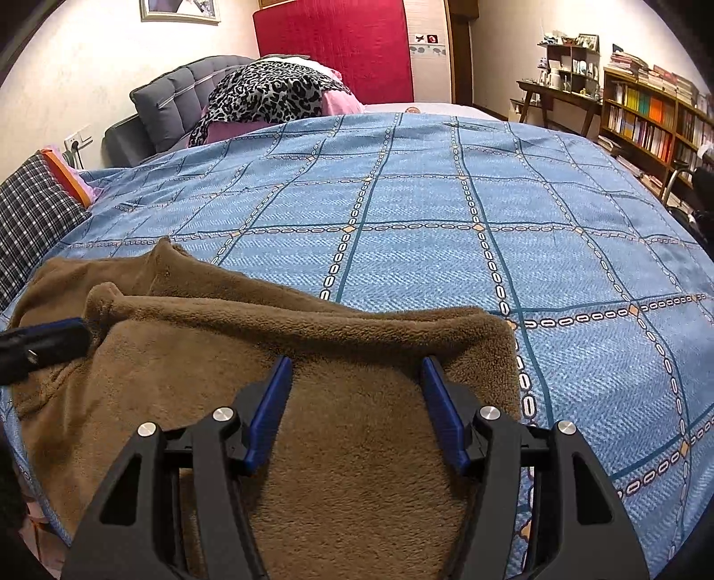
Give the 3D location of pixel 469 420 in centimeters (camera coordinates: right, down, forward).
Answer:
(3.5, 3.8, 7.1)

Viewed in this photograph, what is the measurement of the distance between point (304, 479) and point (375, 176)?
356 millimetres

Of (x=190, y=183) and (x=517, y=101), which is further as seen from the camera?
(x=517, y=101)

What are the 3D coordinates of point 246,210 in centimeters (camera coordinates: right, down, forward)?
(-13.7, -10.5, 32.2)

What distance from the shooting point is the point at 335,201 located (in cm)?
30.7

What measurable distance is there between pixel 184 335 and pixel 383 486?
0.403 feet

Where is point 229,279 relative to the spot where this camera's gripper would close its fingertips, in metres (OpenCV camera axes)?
(-0.080, -0.045, 0.032)

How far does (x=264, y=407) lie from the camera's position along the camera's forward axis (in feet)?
0.262

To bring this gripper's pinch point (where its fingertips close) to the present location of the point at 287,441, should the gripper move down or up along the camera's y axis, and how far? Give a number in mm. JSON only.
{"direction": "down", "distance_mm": 19}

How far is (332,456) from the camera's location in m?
0.085

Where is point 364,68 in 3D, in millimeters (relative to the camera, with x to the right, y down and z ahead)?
(123, -2563, 2360)

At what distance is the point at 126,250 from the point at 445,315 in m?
0.427

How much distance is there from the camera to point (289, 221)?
0.939ft

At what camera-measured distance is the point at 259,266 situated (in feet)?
0.767

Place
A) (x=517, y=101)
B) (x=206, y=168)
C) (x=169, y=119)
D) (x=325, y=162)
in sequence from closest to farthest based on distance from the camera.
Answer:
(x=325, y=162) < (x=206, y=168) < (x=169, y=119) < (x=517, y=101)

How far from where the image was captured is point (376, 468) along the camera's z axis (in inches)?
3.17

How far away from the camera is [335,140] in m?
0.464

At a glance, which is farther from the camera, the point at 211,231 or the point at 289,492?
the point at 211,231

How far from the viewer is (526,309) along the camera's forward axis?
0.526ft

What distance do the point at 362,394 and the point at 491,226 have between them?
0.217 meters

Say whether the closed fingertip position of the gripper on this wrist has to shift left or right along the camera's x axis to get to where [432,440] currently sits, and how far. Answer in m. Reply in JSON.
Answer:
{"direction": "right", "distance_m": 0.027}

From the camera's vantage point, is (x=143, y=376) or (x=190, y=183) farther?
(x=190, y=183)

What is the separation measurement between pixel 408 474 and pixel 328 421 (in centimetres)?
3.7

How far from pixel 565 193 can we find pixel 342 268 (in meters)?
0.331

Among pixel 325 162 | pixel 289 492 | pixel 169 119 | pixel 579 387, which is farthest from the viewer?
pixel 169 119

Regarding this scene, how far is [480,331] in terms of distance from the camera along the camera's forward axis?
0.377ft

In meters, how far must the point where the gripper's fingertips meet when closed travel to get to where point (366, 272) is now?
0.097
